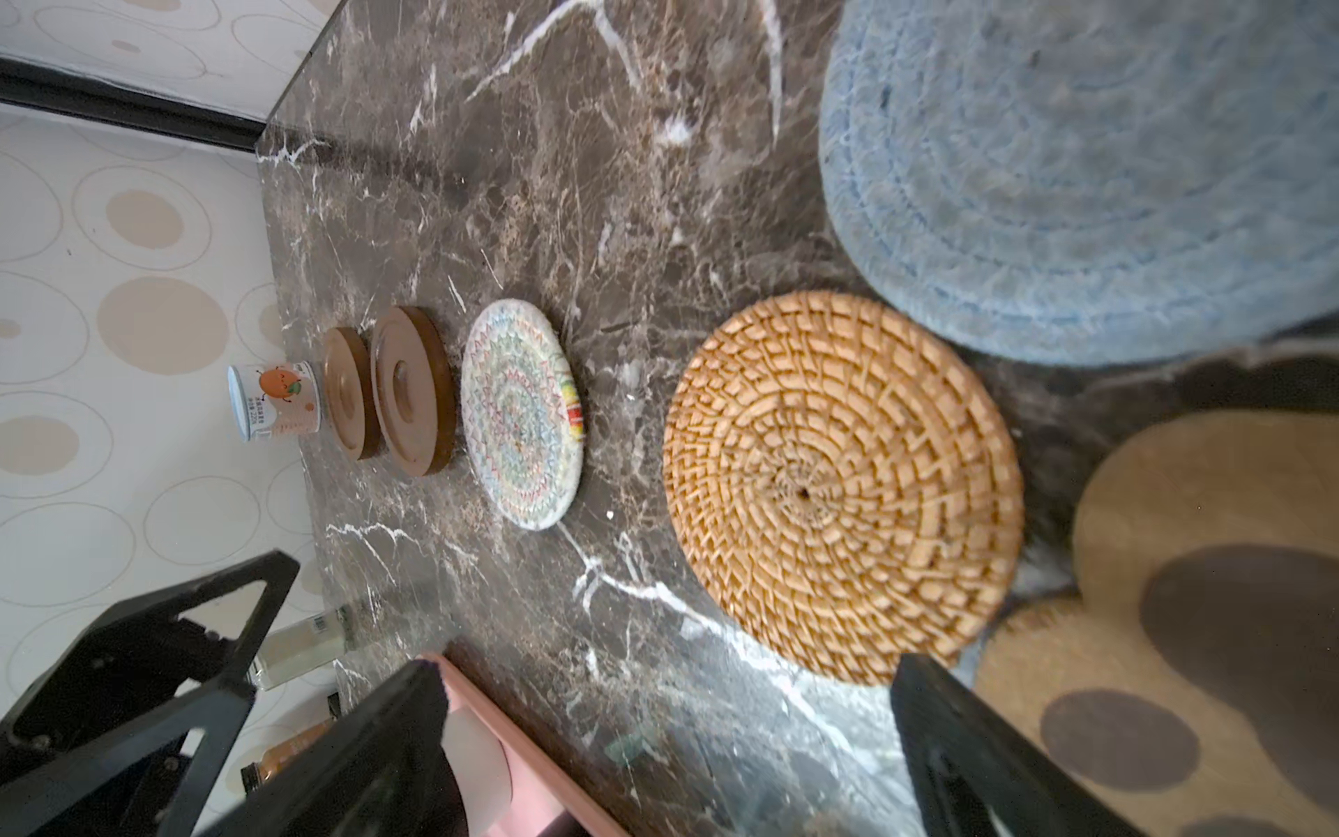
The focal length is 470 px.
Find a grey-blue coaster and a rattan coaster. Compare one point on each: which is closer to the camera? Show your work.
Grey-blue coaster: at (1081, 161), depth: about 8.9 cm
Rattan coaster: at (844, 483), depth: about 12.9 cm
Depths: 8.9 < 12.9
Closer: grey-blue coaster
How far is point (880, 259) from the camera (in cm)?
11.4
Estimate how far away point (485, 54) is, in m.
0.22
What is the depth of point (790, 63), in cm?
12.9
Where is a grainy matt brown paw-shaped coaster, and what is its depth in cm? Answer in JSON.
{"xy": [411, 370], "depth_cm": 31.0}
